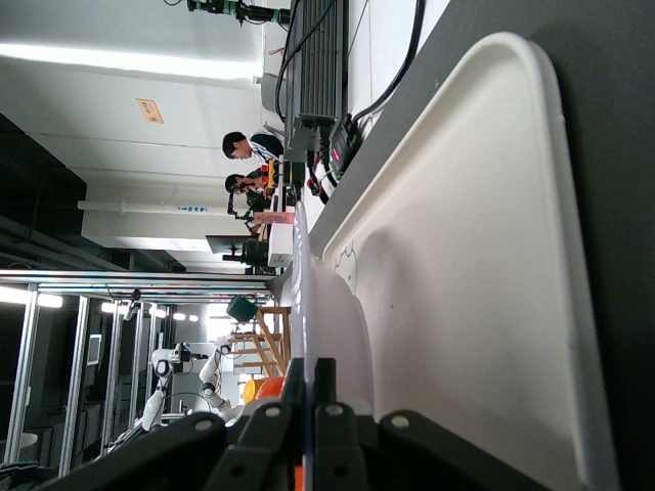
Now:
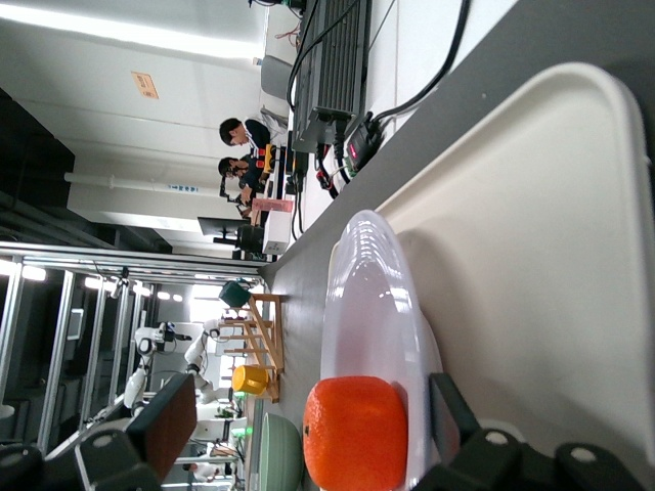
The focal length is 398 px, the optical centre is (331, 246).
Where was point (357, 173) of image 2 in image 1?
[342, 176]
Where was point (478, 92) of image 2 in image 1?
[432, 79]
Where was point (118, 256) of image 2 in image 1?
[129, 278]
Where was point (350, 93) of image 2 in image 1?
[332, 98]
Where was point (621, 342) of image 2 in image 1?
[557, 309]
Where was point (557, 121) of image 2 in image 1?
[493, 95]
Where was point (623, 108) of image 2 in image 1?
[535, 70]
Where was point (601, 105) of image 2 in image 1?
[525, 73]
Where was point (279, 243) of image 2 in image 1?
[283, 255]
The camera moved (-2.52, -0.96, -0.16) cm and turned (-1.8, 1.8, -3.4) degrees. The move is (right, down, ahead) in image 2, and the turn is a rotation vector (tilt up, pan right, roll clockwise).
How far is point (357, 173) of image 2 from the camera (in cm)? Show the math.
Same point in image 1: (342, 176)
Lens distortion: small
Corrected for the turn = (342, 176) rotated by (1.8, -1.8, 3.4) degrees = (334, 163)
Parallax in x = 334 - 357 = -23 px
Pixels from centre = 334 - 331 = 3 px
Depth = (focal length · move right - pixels from centre · move ahead) / parallax = (398 · (-2.52) - 3 · (-0.16)) / (-23) = (-1002.96 - (-0.48)) / (-23) = -1002.48 / (-23) = 43.6 cm
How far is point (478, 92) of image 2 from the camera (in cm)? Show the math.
Same point in image 1: (432, 79)
Lens distortion: small
Corrected for the turn = (432, 79) rotated by (1.8, -1.8, 3.4) degrees = (430, 71)
Parallax in x = 430 - 478 = -48 px
Pixels from centre = 430 - 331 = 99 px
Depth = (focal length · move right - pixels from centre · move ahead) / parallax = (398 · (-2.52) - 99 · (-0.16)) / (-48) = (-1002.96 - (-15.84)) / (-48) = -987.12 / (-48) = 20.6 cm
